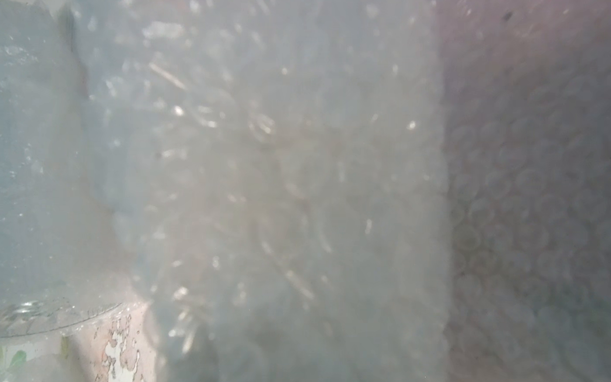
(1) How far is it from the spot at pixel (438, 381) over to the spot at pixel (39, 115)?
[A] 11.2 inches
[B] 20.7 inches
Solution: A
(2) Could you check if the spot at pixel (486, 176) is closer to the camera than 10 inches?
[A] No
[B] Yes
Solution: B
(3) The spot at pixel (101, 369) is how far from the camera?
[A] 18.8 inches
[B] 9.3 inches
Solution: B
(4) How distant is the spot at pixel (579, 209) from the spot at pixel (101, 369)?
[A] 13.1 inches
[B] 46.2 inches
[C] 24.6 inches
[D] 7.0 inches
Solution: A
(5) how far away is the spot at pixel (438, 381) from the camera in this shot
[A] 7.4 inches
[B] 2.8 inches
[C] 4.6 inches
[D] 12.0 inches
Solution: C
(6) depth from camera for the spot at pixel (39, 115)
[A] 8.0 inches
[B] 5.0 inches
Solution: A
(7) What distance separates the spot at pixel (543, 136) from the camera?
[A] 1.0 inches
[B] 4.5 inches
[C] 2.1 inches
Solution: B
